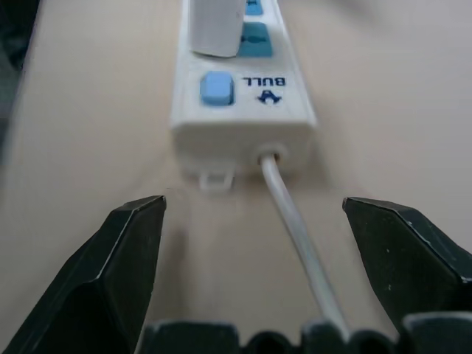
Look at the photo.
Does the switch measure wider than 1.2 inches across? (yes/no)
No.

